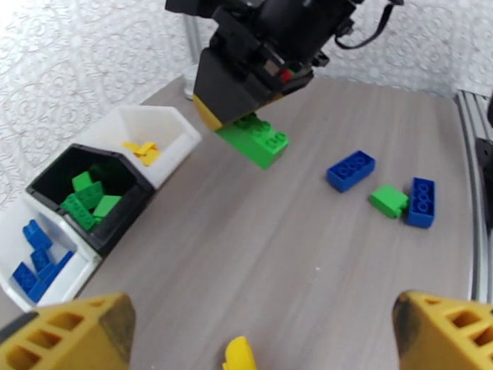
<question>In a photo editor, should I drag the blue lego near <357, 167> right or left to bring it horizontally closer to the green lego near <250, 135>?</question>
<answer>left</answer>
<question>Which way should I push the green lego near <250, 135> to get it closer to the blue lego near <357, 167>: left or right, from the camera's view?</question>
<answer>right</answer>
<question>Pulled directly away from the camera, would the blue lego near <357, 167> lead the way ahead of the green lego near <250, 135>?</question>
<answer>yes</answer>
